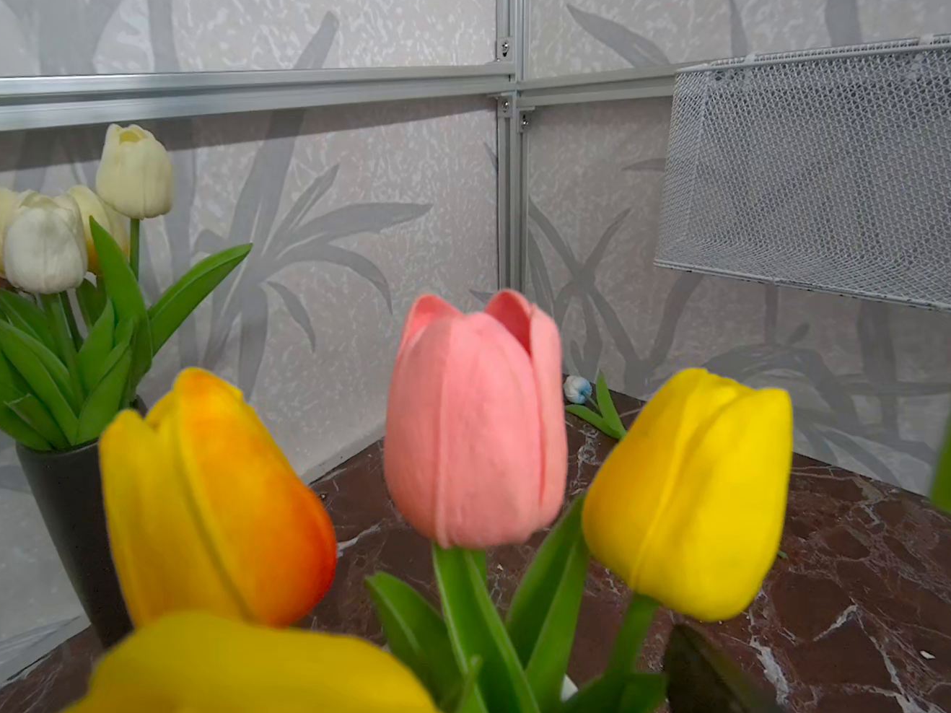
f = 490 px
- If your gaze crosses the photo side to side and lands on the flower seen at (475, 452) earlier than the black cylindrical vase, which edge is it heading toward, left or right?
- Left.
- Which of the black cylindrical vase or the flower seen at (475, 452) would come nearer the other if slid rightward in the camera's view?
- The black cylindrical vase.
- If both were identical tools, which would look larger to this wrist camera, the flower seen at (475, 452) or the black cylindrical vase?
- The flower.
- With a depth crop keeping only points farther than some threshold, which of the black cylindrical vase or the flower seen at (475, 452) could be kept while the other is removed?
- The black cylindrical vase.
